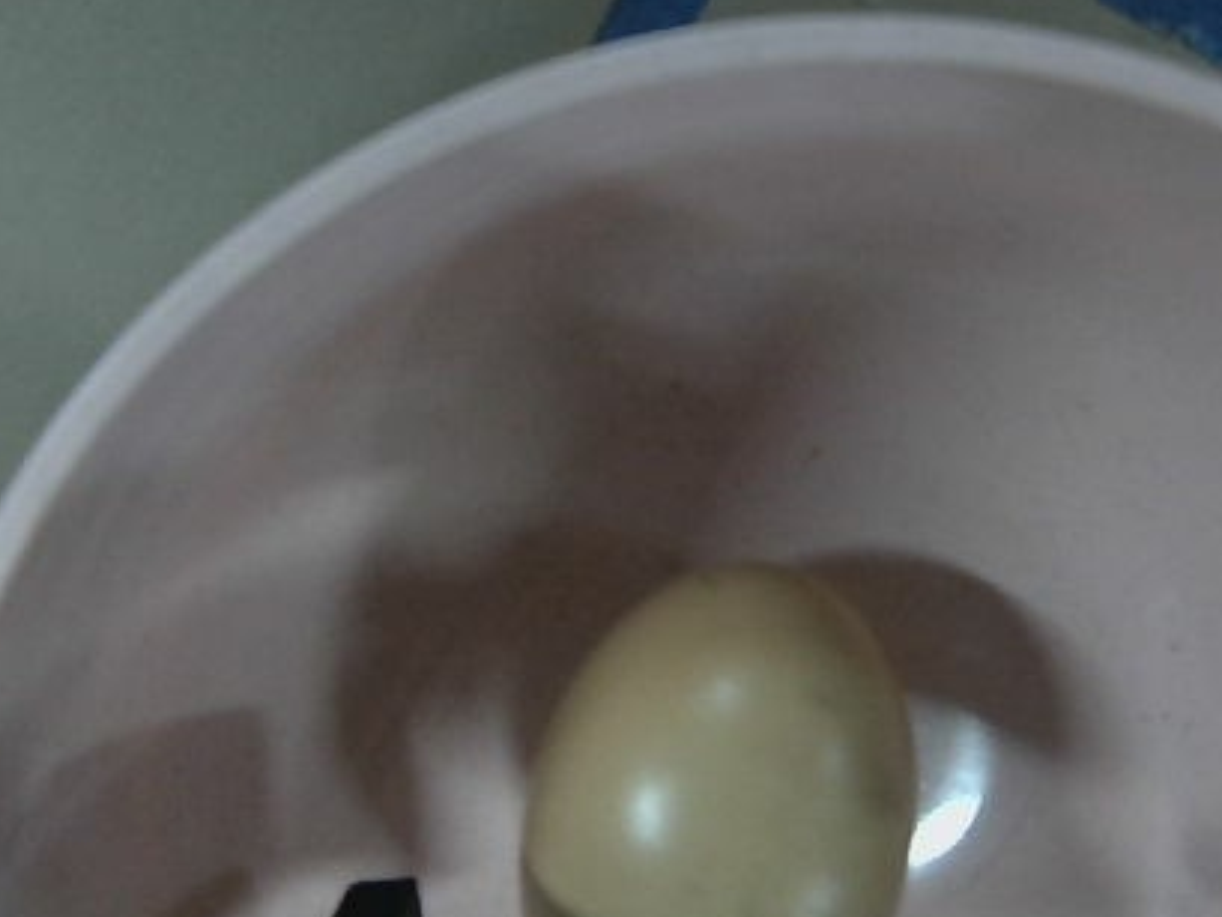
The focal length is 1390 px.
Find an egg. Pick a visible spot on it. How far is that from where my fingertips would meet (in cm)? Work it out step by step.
Where the fingertips would meet: pixel (832, 914), depth ≈ 16.0 cm
Egg: pixel (721, 813), depth ≈ 13.9 cm
Ahead = object depth - fingertip depth = 13.9 - 16.0 = -2.1 cm
Right of the fingertips ≈ -1.3 cm
Down from the fingertips ≈ -1.8 cm
Distance = sqrt(ahead^2 + right^2 + down^2) = sqrt((-2.1)^2 + (-1.3)^2 + (-1.8)^2) = 3.1 cm
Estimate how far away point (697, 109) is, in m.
0.145
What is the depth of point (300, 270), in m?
0.152
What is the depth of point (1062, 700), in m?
0.171
